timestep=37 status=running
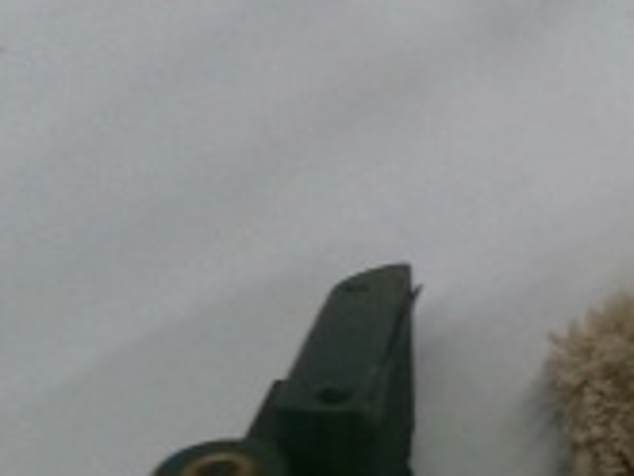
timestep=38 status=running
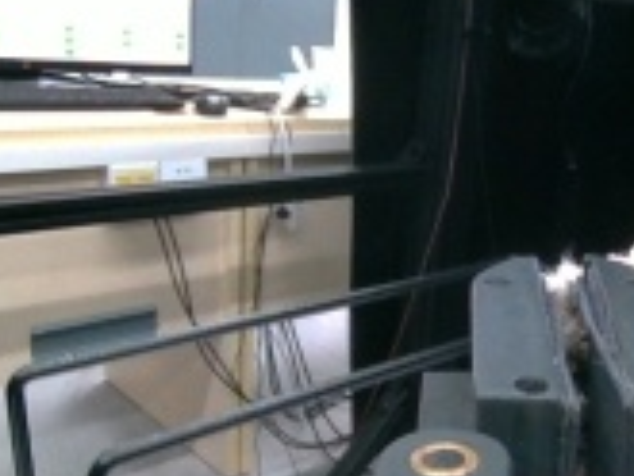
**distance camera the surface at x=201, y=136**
~1478 mm

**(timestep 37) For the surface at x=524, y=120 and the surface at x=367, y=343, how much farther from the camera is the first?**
~53 mm

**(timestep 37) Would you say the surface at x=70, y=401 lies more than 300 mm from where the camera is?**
no

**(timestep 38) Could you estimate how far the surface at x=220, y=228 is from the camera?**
~1599 mm

